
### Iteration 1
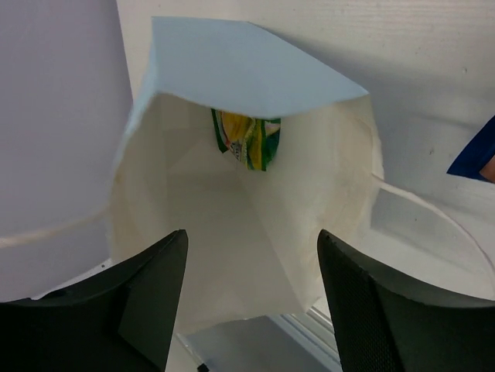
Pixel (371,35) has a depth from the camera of 26.4 cm.
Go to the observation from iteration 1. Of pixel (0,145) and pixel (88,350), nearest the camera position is pixel (88,350).

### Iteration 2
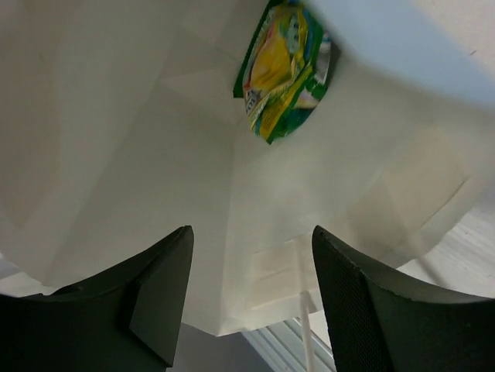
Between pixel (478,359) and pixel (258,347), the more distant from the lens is pixel (258,347).
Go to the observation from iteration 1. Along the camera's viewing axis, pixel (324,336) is 44.2 cm out.
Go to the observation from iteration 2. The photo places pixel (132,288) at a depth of 7.8 cm.
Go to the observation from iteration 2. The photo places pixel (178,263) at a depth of 12.1 cm.
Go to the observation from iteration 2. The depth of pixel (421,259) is 25.9 cm.
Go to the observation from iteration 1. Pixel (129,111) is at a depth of 74.6 cm.
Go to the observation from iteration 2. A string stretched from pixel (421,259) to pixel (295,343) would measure 18.4 cm.
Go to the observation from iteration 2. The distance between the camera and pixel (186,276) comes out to 13.5 cm.
